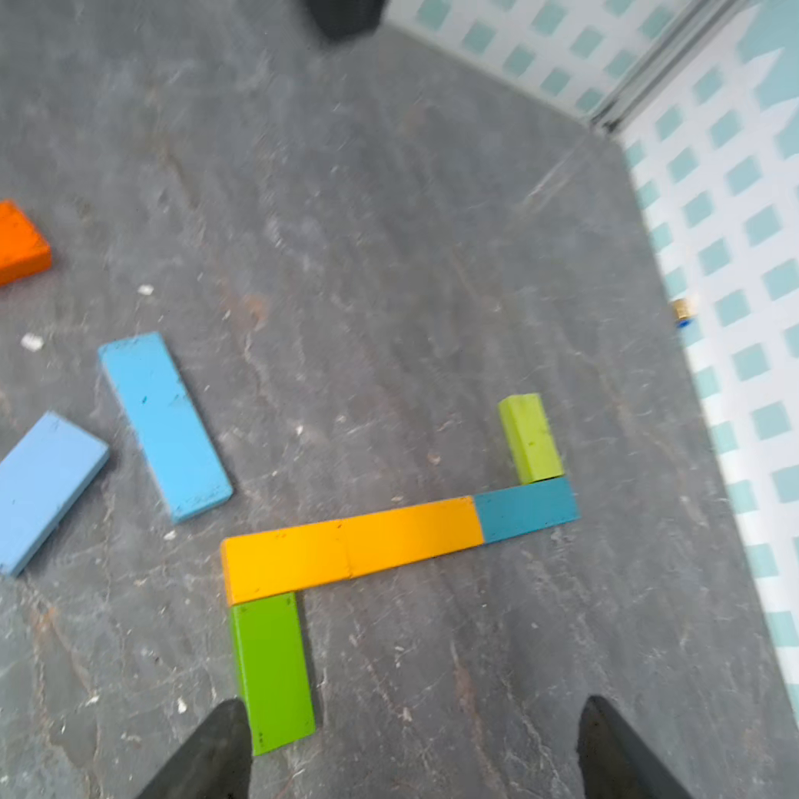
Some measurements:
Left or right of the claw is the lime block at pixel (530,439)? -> I'd say right.
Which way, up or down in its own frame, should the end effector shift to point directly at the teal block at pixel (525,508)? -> To aim directly at the teal block at pixel (525,508), the end effector must shift, in its own frame, down.
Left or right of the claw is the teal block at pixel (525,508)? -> I'd say right.
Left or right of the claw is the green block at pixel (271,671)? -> I'd say left.
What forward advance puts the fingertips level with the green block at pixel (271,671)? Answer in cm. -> About 10.7 centimeters.
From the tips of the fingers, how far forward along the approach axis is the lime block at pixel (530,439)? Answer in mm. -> It's 274 millimeters.
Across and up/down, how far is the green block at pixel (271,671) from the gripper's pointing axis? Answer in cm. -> It's 6.8 centimeters to the left and 10.5 centimeters down in the gripper's frame.
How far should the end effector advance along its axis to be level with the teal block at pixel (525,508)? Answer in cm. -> Close to 23.3 centimeters.
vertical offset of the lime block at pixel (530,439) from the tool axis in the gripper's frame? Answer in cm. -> The gripper's vertical error to the lime block at pixel (530,439), expressed in its own frame, is 7.4 centimeters down.
